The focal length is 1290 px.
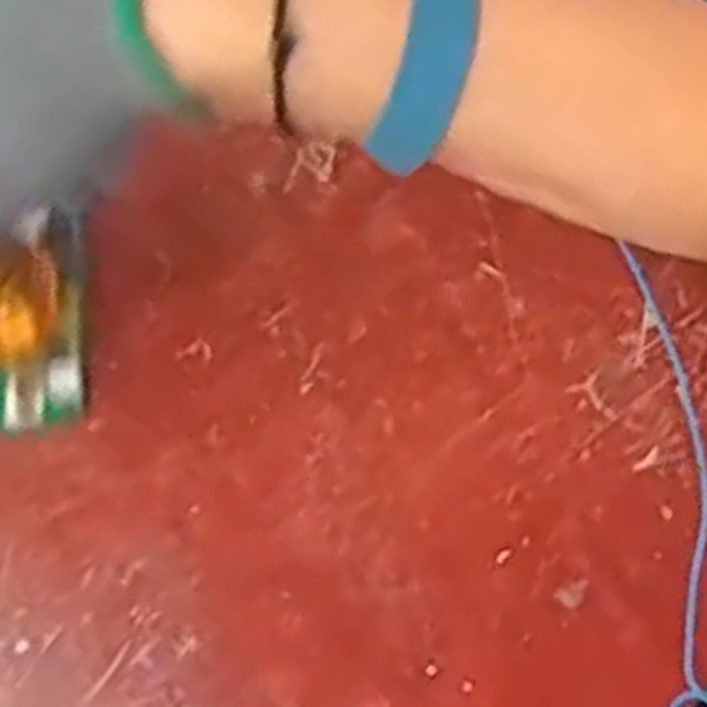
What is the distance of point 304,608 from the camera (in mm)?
432

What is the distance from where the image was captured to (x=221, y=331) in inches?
18.87

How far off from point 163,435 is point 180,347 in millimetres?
35

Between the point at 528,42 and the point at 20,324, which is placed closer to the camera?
the point at 528,42

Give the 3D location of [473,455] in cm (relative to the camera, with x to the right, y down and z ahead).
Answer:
(4.2, 3.5, 44.8)

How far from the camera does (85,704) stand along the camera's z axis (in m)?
0.43

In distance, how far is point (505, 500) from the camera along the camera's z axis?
43.9 cm

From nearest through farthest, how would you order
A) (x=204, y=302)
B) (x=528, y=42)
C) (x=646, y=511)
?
(x=528, y=42) → (x=646, y=511) → (x=204, y=302)

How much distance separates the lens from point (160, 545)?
447 mm

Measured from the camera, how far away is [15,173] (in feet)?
1.14

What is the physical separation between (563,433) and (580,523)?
32mm

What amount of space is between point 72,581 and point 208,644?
0.05m

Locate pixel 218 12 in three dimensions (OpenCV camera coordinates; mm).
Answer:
(-35, -88, 329)

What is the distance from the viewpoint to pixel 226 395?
1.530 ft

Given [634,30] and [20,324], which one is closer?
[634,30]

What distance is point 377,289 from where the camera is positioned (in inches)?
18.85

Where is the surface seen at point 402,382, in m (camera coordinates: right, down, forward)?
(0.018, 0.010, 0.462)

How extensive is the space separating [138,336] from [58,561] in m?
0.08

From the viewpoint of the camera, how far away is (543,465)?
1.454 feet

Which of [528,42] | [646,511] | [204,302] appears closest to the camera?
[528,42]

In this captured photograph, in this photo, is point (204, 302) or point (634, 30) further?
point (204, 302)

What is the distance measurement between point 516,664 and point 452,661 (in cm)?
2.0

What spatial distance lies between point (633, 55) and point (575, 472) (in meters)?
0.15
